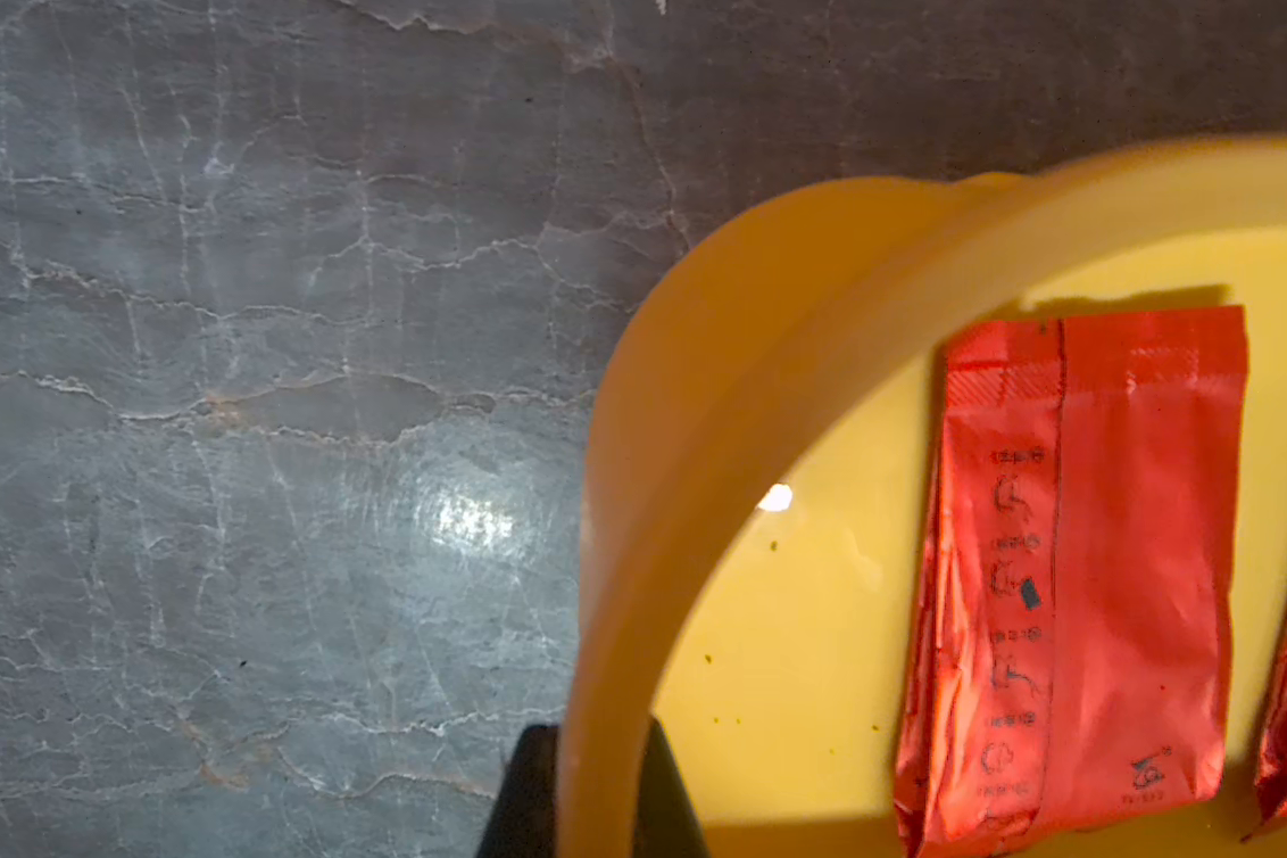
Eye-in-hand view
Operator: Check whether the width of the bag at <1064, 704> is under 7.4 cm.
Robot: yep
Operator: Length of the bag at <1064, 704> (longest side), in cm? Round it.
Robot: 9 cm
